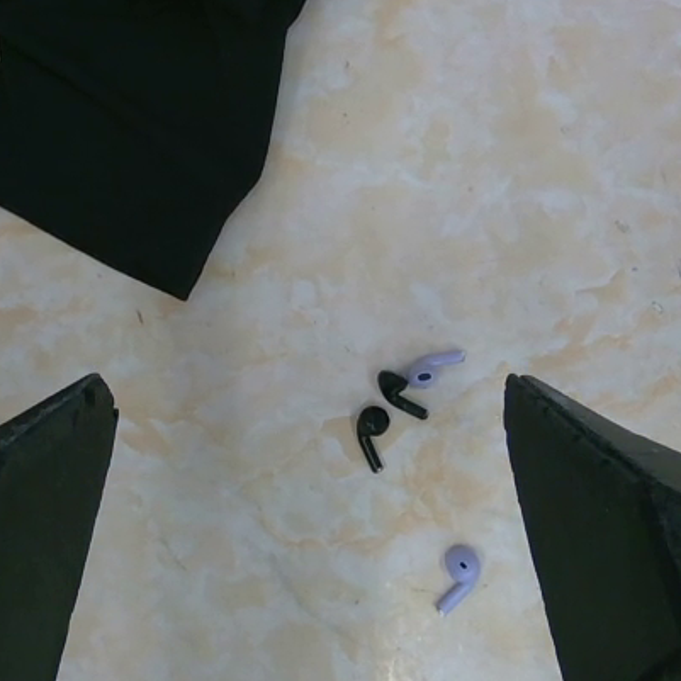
Is the black cloth at pixel (118, 121) located right or left of the gripper in the camera view?
Left.
one word, left or right: which side of the earbud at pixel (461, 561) is the black cloth at pixel (118, 121) on in the picture?
Left.
Which is it in the photo: is the earbud up or down from the black cloth at pixel (118, 121)?
Down.
